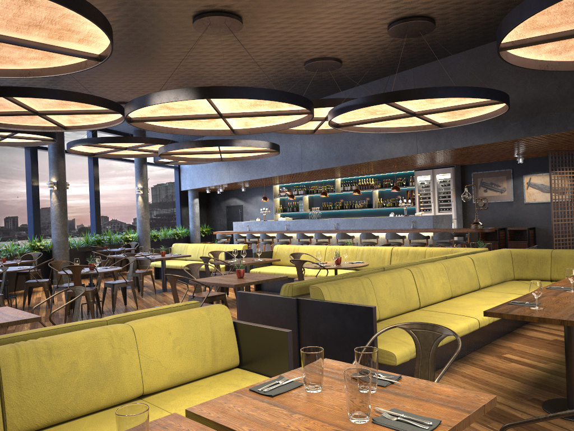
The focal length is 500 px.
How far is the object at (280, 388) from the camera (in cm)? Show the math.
Edge pixels: (249, 389), (303, 382)
True size ≈ 24.4 cm
Size in the image = √((303 - 249)² + (389 - 382)²) = 54 px
Distance = focal length × true size / size in the image = 500 × 24.4 / 54 = 225.9 cm
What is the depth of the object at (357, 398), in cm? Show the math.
Edge pixels: (357, 367), (357, 423)
True size ≈ 20.6 cm
Size in the image = 423 - 367 = 56 px
Distance = focal length × true size / size in the image = 500 × 20.6 / 56 = 183.9 cm
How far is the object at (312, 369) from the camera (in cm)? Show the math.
Edge pixels: (312, 346), (312, 393)
True size ≈ 20.4 cm
Size in the image = 393 - 346 = 47 px
Distance = focal length × true size / size in the image = 500 × 20.4 / 47 = 217.0 cm
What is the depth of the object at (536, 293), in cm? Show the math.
Edge pixels: (536, 280), (535, 309)
True size ≈ 21.7 cm
Size in the image = √((536 - 535)² + (309 - 280)²) = 29 px
Distance = focal length × true size / size in the image = 500 × 21.7 / 29 = 374.1 cm
